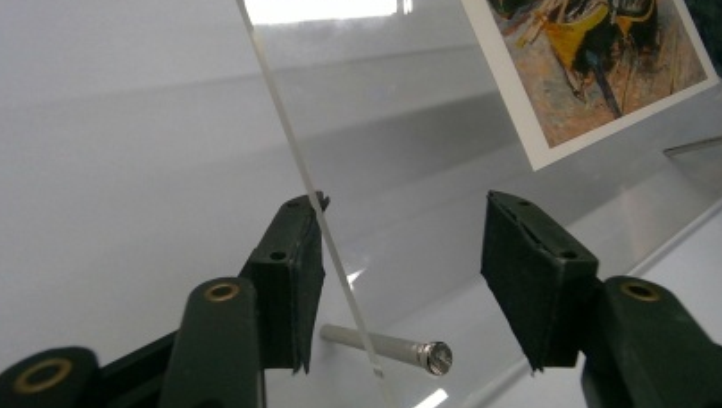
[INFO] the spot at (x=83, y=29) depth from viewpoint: 9 in
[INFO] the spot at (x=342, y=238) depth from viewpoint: 7 in
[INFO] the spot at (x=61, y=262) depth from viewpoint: 6 in
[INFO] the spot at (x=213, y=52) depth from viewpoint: 10 in
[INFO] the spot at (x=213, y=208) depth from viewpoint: 7 in
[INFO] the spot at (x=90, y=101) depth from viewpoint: 8 in
